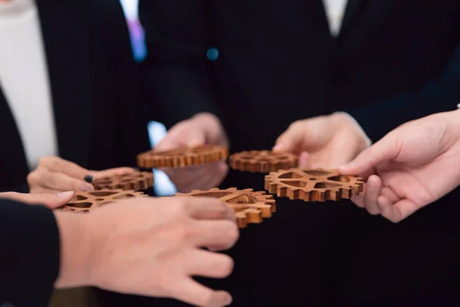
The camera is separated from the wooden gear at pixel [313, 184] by 63 cm.
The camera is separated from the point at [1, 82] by 74 cm.
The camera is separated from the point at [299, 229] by 85 cm.
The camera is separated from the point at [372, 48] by 77 cm.
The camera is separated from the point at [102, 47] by 80 cm.
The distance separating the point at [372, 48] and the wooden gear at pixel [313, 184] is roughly 22 cm.
